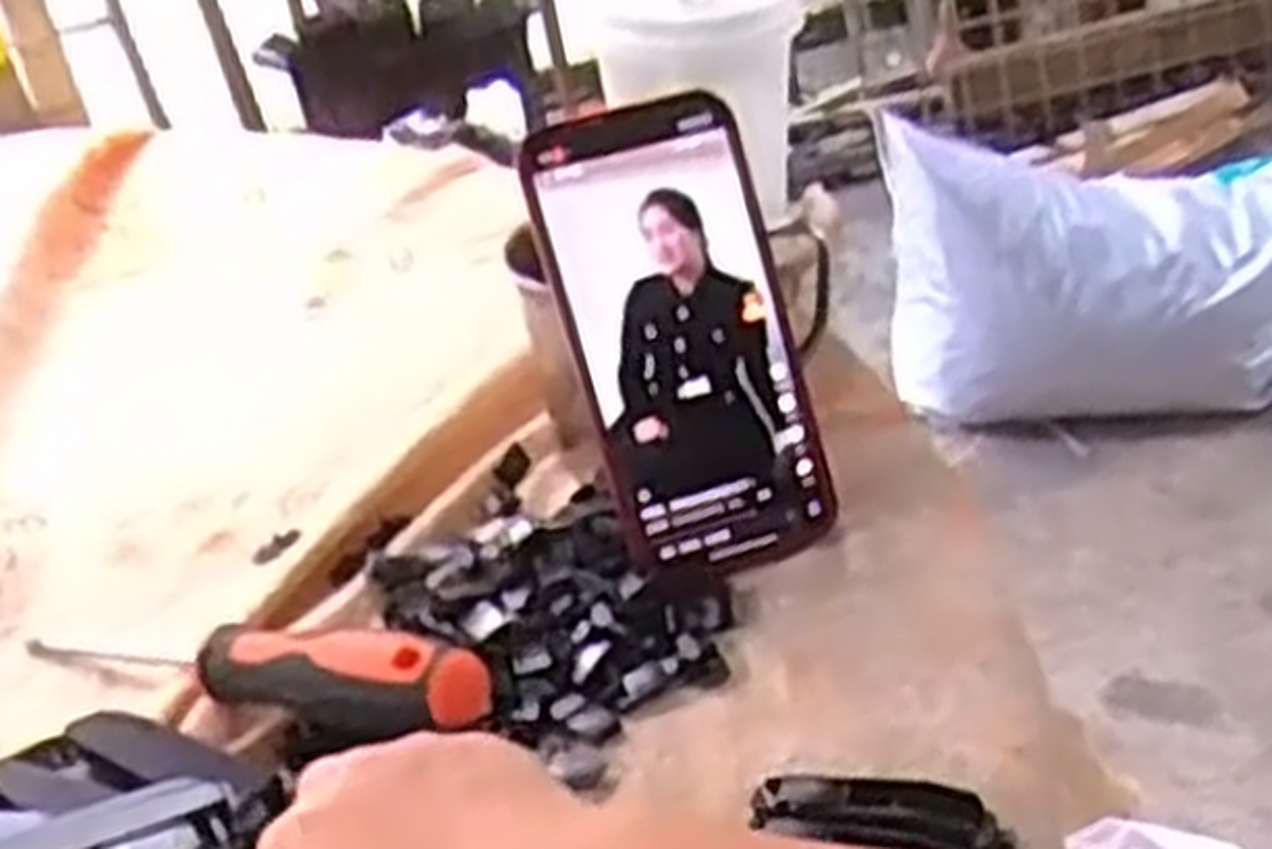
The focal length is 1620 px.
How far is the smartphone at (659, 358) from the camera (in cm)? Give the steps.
Edges: (614, 108), (745, 565)
Physical size across the line of sight: about 16.4 cm
Apparent size = sqrt((745 - 614)^2 + (565 - 108)^2) = 475 px
Depth = focal length * physical size / apparent size = 1620 * 16.4 / 475 = 55.9 cm
